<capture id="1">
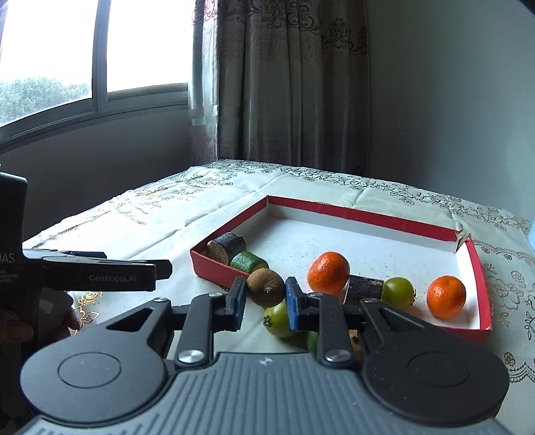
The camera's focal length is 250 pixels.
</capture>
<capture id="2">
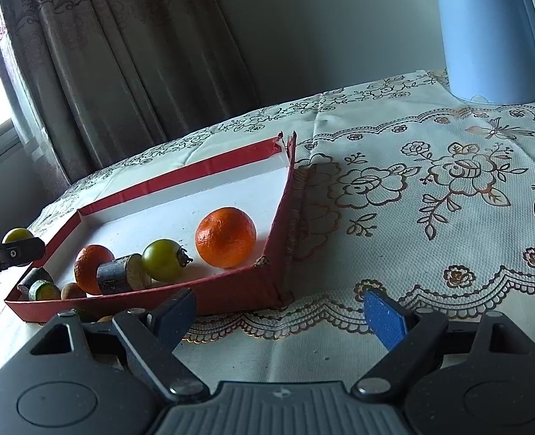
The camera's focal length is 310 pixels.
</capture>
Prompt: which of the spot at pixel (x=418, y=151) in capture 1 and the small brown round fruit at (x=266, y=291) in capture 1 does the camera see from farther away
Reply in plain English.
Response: I'd go with the spot at pixel (x=418, y=151) in capture 1.

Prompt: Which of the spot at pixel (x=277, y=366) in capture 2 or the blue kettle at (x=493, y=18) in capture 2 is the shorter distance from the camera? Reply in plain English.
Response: The spot at pixel (x=277, y=366) in capture 2 is nearer.

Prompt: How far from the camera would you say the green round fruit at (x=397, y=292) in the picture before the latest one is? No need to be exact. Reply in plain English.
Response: Looks like 201 millimeters.

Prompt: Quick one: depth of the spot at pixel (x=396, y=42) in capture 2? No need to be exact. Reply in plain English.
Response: Looks like 830 millimeters.

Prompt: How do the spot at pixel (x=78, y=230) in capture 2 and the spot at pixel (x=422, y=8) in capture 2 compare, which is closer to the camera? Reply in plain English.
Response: The spot at pixel (x=78, y=230) in capture 2 is the nearer one.

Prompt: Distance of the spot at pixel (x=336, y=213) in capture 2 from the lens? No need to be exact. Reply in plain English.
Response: The spot at pixel (x=336, y=213) in capture 2 sits about 238 millimeters away.

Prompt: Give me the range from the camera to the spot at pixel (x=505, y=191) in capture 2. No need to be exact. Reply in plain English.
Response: Roughly 182 millimeters.

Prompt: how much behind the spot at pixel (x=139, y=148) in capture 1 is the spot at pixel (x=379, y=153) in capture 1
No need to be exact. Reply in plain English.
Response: Approximately 342 millimeters.

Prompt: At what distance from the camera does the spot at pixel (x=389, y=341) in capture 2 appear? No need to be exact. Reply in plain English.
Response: About 98 millimeters.

